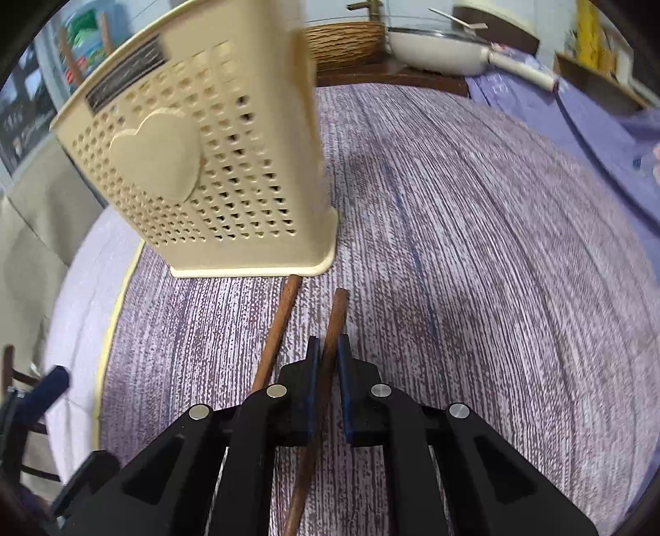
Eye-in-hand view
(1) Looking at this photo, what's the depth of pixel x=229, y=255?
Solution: 14.9 cm
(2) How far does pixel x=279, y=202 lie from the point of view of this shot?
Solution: 11.2 cm
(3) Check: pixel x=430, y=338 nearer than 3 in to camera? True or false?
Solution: False
